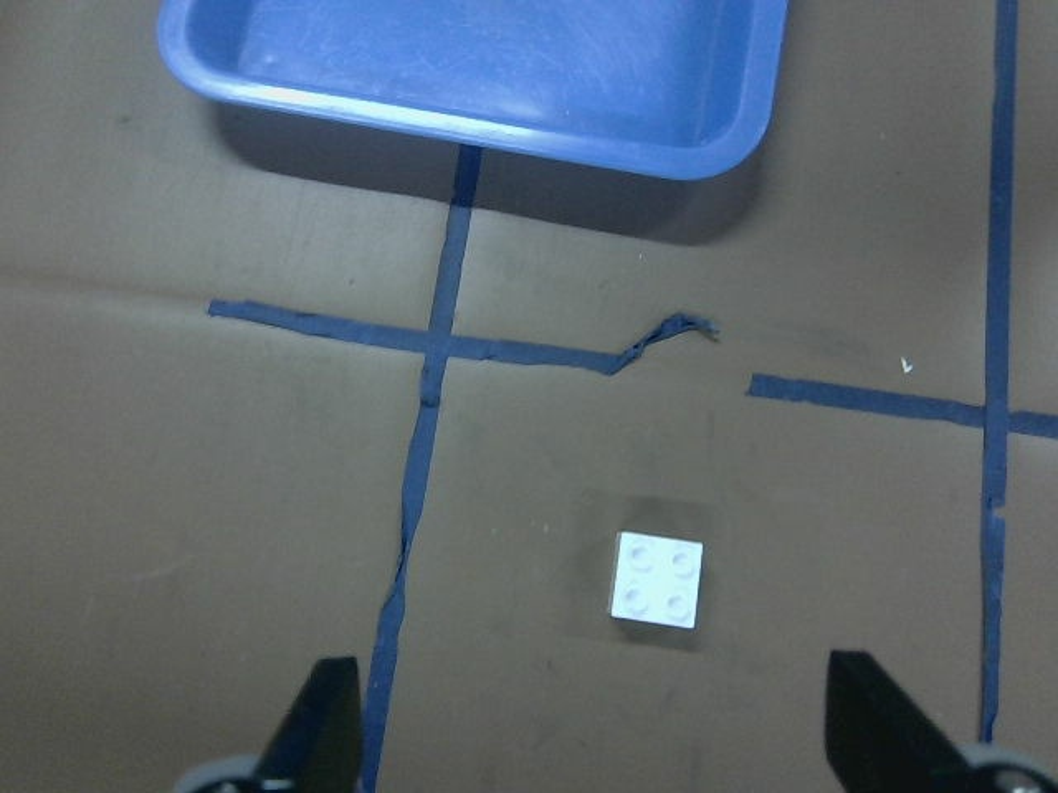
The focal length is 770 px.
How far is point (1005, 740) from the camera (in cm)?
30.1
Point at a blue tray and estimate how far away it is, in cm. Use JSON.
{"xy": [645, 86], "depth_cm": 35.4}
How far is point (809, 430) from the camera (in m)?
0.325
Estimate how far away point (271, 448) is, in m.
0.326
